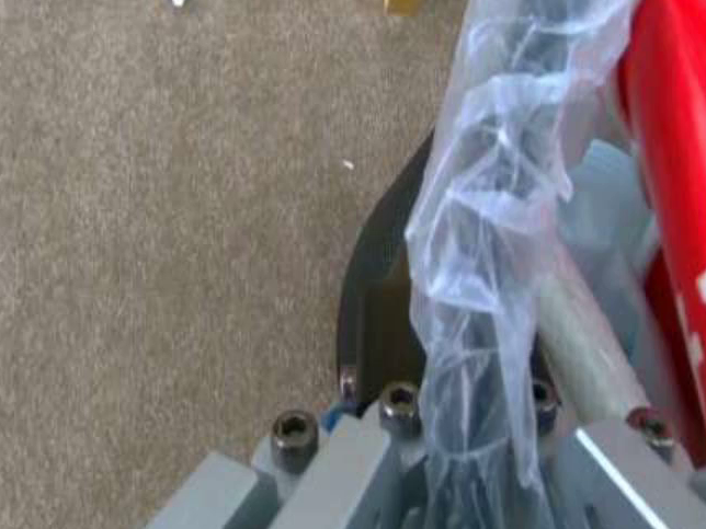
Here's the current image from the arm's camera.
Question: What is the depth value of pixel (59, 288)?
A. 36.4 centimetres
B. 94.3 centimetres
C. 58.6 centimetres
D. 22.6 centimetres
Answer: A

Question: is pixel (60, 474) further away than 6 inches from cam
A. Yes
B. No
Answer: A

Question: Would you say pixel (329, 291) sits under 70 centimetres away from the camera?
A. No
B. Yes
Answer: B

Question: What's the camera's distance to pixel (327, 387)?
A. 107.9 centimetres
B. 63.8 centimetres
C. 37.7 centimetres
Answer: C

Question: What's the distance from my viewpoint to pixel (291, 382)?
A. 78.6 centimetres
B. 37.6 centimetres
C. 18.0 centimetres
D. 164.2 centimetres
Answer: B

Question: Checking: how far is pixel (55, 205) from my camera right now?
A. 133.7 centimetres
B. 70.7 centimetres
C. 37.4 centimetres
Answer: C

